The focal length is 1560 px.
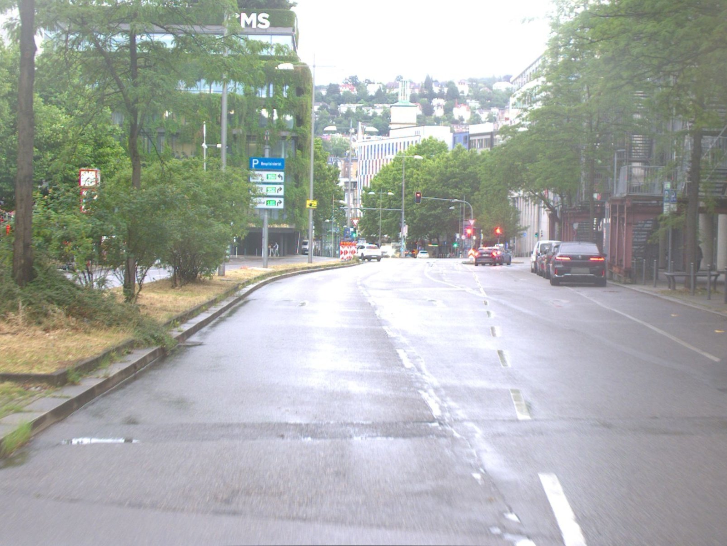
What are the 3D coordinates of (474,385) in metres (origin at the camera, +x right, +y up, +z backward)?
(1.25, -1.25, -17.54)

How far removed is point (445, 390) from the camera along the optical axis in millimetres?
16802

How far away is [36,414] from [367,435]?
2.84 meters

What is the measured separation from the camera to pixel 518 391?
16.9m

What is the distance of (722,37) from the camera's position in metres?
29.5

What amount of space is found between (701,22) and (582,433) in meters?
18.7

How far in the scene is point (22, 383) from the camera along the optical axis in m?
14.9

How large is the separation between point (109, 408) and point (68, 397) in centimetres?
40

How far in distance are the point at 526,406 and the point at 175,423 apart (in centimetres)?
363

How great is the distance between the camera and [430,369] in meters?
19.7

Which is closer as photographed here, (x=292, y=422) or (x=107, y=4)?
(x=292, y=422)

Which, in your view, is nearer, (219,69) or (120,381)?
(120,381)

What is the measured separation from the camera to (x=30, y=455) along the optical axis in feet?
38.0

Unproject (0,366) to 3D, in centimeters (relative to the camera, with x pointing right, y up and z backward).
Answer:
(-380, -98, -1623)

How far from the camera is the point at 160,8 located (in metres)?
29.4

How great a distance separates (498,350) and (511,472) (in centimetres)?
1243

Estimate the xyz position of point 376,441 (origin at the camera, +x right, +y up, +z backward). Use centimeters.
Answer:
(11, -134, -1251)

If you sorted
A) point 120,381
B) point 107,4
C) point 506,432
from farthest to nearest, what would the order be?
point 107,4, point 120,381, point 506,432

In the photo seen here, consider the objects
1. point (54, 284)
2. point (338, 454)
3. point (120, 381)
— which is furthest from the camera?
point (54, 284)

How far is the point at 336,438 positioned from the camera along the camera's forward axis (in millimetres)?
12763

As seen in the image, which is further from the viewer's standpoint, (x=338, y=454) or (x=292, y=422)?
(x=292, y=422)

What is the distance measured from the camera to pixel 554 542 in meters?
8.20

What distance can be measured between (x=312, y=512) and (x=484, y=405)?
6318mm
